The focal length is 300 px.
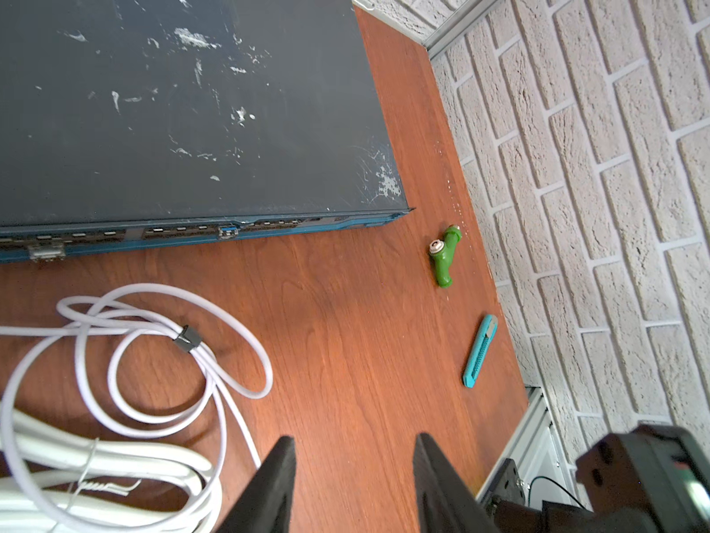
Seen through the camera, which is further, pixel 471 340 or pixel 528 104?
pixel 528 104

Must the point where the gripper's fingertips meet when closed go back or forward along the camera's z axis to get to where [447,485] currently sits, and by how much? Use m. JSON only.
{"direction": "back", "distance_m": 0.024}

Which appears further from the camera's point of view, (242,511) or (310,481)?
(310,481)

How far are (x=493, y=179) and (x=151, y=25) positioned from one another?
0.583 metres

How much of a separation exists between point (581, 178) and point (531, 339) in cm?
30.0

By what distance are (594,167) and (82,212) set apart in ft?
2.155

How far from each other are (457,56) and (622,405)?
698 millimetres

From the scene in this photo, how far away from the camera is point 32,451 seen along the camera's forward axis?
0.478ft

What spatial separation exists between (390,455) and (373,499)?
0.137 ft

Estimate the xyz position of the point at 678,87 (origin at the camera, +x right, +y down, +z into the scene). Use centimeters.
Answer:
(46.1, -23.7, 42.4)

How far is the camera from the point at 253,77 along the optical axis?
0.256 meters

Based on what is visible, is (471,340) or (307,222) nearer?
(307,222)

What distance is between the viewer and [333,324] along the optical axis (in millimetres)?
307

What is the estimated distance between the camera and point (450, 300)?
1.527 ft

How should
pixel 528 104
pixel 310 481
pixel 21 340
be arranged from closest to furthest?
pixel 21 340 < pixel 310 481 < pixel 528 104

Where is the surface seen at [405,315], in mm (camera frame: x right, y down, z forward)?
(67, 60, 388)

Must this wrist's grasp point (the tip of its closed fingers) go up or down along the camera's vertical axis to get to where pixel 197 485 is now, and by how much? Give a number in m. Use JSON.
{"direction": "down", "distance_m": 0.078}

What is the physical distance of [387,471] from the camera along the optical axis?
0.310 m

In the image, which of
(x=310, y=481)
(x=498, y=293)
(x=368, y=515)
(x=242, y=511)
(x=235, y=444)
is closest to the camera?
(x=242, y=511)

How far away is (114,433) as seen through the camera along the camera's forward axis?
0.183m

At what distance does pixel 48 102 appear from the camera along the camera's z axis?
0.542ft

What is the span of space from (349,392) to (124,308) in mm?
202

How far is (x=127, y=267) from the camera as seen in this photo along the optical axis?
20.7 cm

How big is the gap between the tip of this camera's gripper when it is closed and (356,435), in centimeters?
22.8

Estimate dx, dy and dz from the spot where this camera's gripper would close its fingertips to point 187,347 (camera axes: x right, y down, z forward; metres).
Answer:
(-0.117, 0.000, 0.114)

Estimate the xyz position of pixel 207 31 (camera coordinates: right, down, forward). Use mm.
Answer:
(-114, -170, 238)

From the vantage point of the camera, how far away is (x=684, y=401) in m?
0.466
